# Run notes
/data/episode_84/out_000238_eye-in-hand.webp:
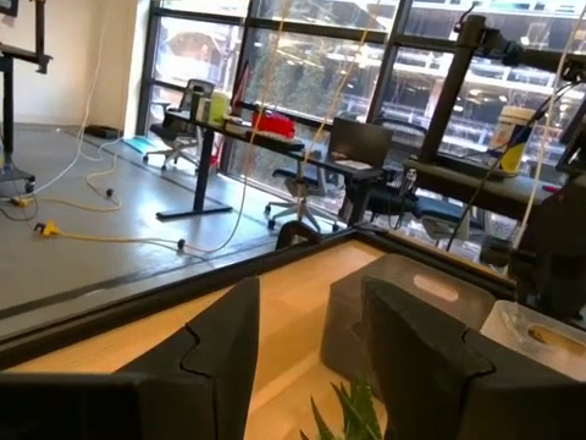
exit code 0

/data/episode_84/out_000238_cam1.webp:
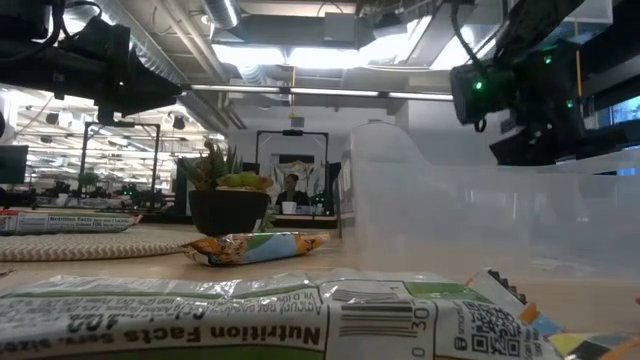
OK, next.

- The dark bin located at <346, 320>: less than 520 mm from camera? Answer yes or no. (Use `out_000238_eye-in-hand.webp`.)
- yes
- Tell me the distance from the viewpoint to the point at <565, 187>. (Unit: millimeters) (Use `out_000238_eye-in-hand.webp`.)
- ~418 mm
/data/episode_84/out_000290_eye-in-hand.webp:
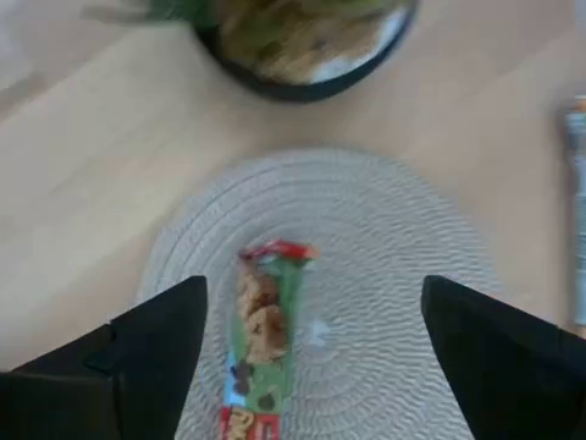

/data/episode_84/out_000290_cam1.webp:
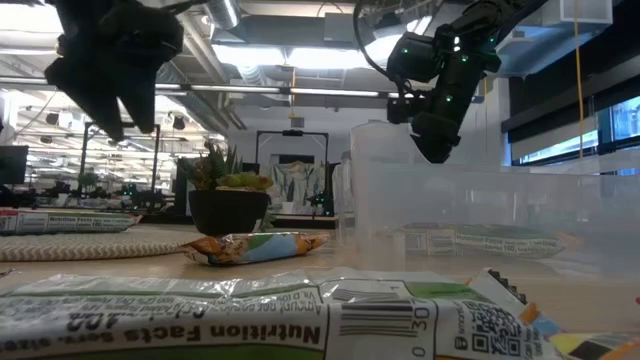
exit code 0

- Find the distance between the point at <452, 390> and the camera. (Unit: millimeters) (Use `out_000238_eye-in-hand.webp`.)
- ~63 mm
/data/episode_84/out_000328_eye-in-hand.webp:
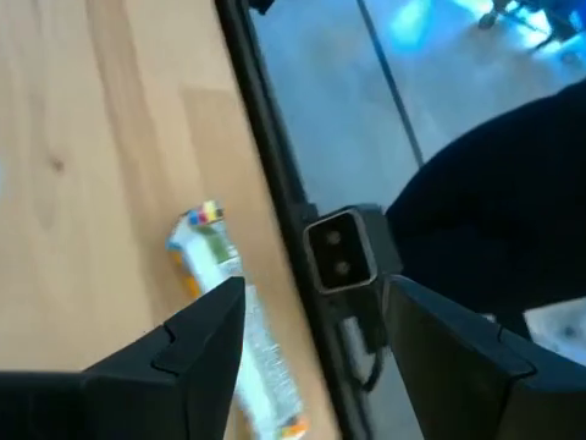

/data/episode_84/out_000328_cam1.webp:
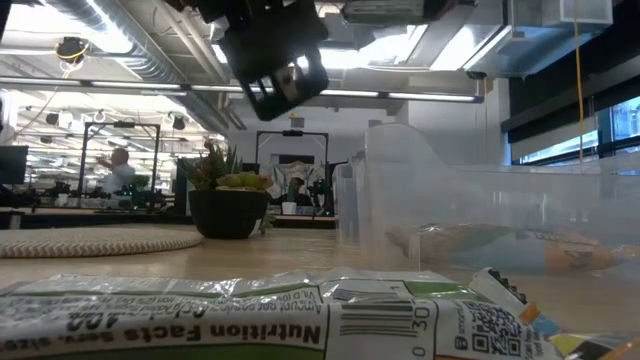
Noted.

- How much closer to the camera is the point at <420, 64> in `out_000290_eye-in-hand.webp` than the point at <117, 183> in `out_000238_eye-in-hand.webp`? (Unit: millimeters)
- 3429 mm
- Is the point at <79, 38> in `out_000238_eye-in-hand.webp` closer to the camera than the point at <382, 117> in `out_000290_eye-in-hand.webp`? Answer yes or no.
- no
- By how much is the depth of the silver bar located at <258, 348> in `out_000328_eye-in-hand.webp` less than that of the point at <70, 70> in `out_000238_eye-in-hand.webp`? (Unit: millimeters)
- 4348 mm
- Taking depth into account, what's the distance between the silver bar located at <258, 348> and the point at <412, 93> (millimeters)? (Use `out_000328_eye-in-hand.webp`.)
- ~2185 mm
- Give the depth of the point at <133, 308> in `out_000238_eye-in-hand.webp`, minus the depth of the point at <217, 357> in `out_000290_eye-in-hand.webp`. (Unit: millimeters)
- 197 mm
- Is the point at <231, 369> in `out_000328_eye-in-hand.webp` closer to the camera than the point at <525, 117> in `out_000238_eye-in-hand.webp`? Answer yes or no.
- yes
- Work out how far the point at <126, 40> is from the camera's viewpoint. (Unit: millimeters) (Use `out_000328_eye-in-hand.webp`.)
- ~232 mm
